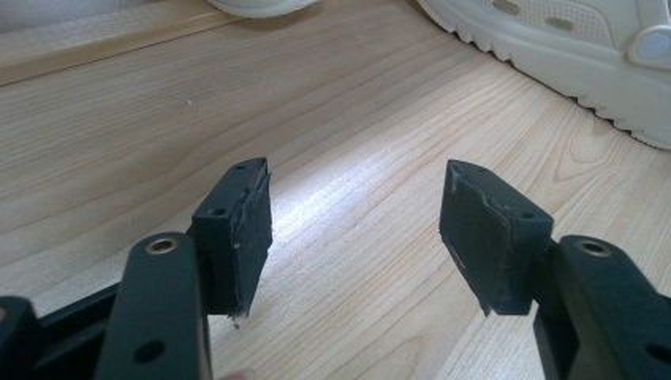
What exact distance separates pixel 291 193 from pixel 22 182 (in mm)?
106

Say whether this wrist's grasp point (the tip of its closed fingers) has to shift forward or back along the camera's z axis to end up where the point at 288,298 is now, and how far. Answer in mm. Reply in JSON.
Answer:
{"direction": "forward", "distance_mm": 30}

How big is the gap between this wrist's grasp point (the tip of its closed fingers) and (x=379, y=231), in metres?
0.06

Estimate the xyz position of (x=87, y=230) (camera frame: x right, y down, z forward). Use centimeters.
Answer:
(-9.6, 1.5, 13.2)

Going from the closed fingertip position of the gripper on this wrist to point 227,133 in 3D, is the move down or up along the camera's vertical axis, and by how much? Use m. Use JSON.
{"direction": "up", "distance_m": 0.023}

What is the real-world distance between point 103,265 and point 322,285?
3.28 inches

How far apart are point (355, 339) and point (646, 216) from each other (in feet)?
0.69

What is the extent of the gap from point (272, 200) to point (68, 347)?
0.10m

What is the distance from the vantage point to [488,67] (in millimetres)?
257

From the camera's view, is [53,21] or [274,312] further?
[53,21]

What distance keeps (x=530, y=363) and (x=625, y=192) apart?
5.88 inches

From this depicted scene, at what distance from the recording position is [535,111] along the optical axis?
0.800 feet

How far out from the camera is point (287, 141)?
0.579 feet

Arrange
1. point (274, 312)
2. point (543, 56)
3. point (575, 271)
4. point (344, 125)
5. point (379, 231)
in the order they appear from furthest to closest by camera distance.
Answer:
point (543, 56), point (344, 125), point (379, 231), point (274, 312), point (575, 271)

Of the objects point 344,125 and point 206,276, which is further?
point 344,125

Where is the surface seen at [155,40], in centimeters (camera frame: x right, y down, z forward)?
(-9.8, -8.2, 18.6)

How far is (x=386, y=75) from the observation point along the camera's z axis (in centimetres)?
22.3

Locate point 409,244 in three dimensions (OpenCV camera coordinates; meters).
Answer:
(0.035, 0.026, 0.164)

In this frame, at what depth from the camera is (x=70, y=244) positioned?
0.418 ft

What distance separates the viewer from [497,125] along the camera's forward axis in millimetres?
225

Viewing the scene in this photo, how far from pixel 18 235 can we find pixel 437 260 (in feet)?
0.56

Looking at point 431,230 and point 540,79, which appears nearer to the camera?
point 431,230

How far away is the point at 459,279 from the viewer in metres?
0.16

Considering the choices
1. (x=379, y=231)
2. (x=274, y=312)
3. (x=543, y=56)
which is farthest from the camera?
(x=543, y=56)

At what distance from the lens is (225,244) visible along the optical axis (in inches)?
2.98

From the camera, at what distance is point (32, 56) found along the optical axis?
15.6 cm

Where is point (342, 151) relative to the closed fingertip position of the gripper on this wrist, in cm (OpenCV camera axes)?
(-0.1, -1.6, 7.5)
